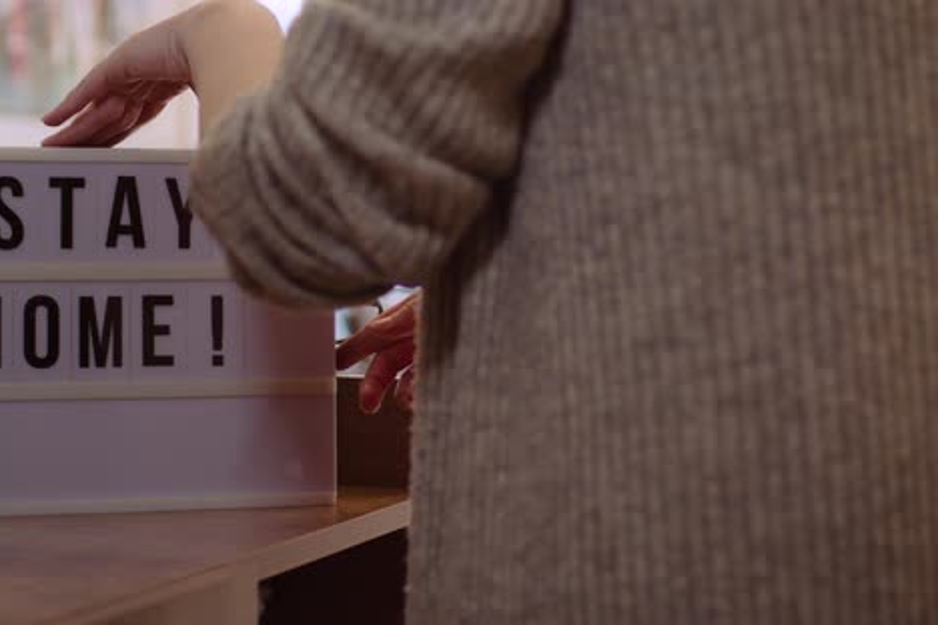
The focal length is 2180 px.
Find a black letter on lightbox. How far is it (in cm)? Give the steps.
Location: (7, 213)
Edges: (5, 177), (7, 249)
Size in pixels = √((7 - 5)² + (249 - 177)²) = 72 px
Actual size ≈ 4.4 cm
Distance = focal length × actual size / size in pixels = 2180 × 4.4 / 72 = 133.2 cm
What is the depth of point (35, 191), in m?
1.333
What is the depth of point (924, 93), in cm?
98.3
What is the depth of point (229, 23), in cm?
134.2
